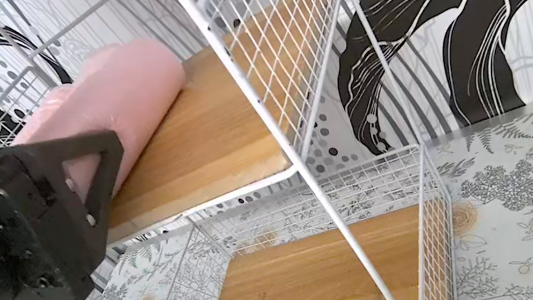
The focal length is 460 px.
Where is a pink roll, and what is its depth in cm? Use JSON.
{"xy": [128, 86], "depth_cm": 32.1}
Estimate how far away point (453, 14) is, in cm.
48.3
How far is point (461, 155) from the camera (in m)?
0.518
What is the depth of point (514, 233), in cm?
42.5
